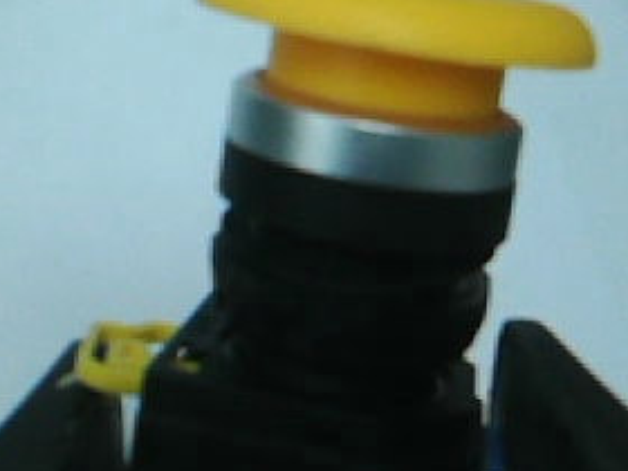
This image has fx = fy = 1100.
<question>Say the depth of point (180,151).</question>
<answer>27.7 cm</answer>
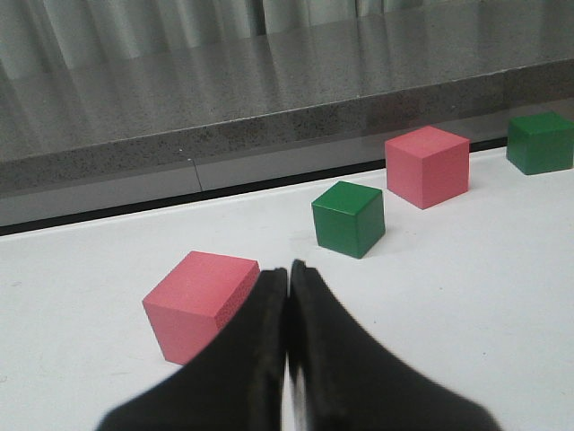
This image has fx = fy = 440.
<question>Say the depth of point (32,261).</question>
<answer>49.5 cm</answer>
